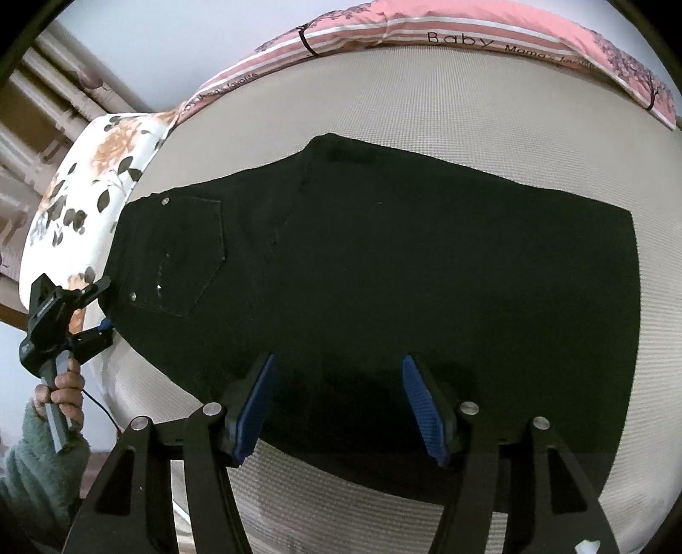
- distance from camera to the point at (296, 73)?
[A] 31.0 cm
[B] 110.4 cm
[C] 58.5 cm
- [A]
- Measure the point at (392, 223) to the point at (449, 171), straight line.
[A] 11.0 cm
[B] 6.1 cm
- [B]
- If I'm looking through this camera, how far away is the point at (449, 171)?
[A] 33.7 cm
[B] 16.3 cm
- [B]
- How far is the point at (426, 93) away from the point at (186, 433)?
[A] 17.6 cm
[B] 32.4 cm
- [B]
